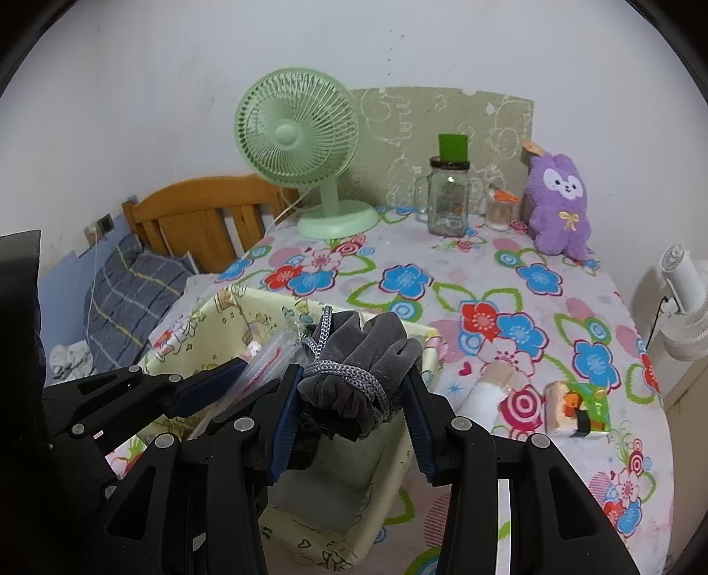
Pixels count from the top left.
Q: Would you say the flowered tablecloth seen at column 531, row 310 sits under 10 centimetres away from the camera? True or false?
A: False.
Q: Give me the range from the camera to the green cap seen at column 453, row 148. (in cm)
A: 37.1 centimetres, roughly.
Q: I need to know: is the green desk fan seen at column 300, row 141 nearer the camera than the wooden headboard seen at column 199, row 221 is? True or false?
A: True.
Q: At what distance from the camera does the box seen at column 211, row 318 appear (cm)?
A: It's about 22.2 centimetres away.
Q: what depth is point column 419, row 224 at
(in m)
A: The depth is 0.519 metres.
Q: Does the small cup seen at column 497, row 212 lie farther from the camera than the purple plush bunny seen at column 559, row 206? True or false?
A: True.
